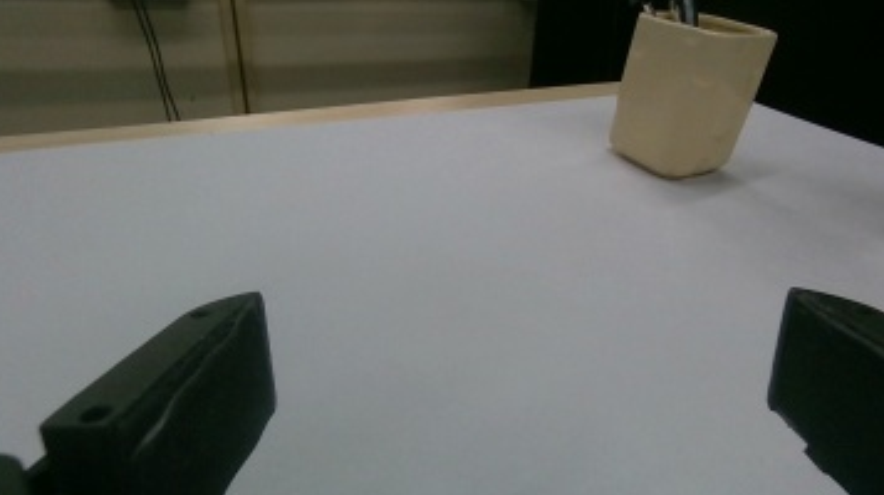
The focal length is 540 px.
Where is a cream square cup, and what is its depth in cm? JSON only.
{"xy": [689, 97], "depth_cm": 38.3}
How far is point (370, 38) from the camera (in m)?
1.554
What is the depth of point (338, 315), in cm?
25.1
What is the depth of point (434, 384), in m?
0.221
